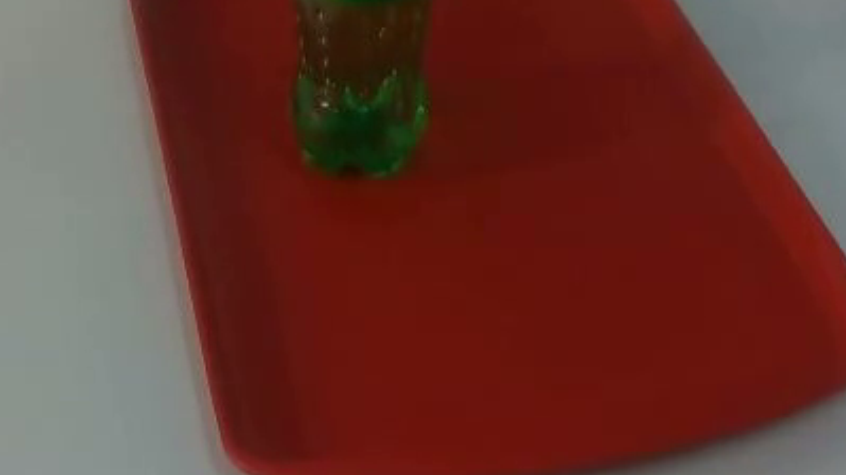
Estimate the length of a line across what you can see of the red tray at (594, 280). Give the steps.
Physical size ≈ 25.6 cm
Edges: (180, 233), (749, 116)
Size in pixels = √((749 - 180)² + (233 - 116)²) = 581 px
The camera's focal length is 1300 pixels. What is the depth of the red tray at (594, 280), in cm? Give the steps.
Depth = focal length · physical size / size in pixels = 1300 · 25.6 / 581 = 57.3 cm
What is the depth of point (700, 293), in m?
0.522
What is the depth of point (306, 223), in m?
0.558
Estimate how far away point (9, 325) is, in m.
0.530
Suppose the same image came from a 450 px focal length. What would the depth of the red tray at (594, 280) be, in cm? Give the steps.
Depth = focal length · physical size / size in pixels = 450 · 25.6 / 581 = 19.8 cm
